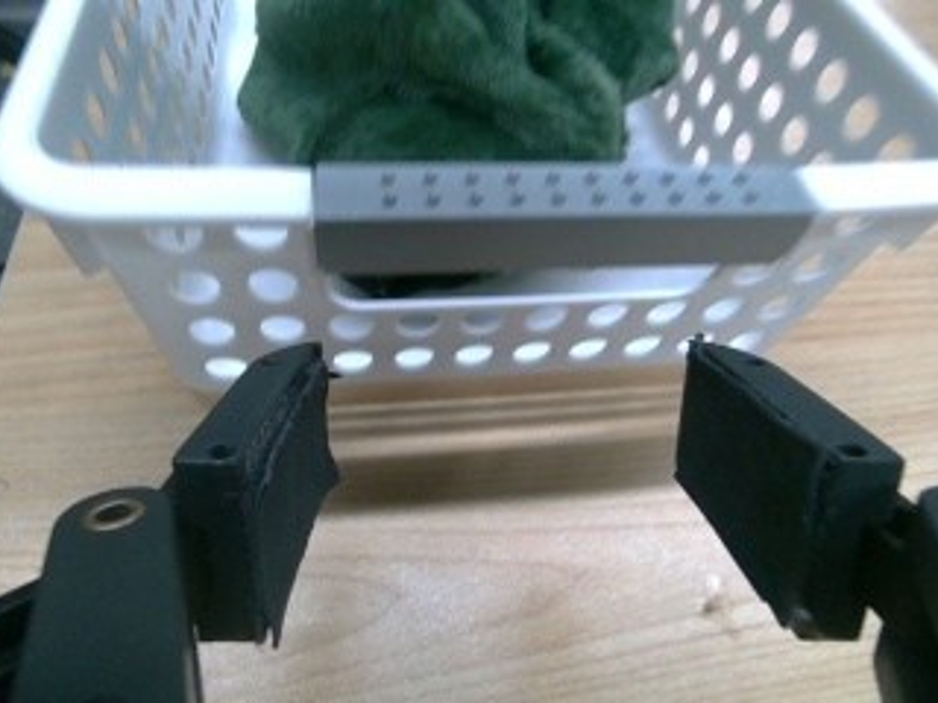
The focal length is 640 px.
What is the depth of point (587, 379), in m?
0.169
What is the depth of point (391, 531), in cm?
14.2
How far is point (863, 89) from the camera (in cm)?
14.0
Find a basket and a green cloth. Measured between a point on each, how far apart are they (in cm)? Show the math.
Basket: pixel (813, 142), depth ~ 15.5 cm
Green cloth: pixel (391, 80), depth ~ 15.8 cm
Difference across the image ~ 10.5 cm
Depth difference = 15.8 - 15.5 = 0.3 cm
Total distance = sqrt(difference across the image**2 + depth difference**2) = sqrt(10.5**2 + 0.3**2) = 10.5 cm
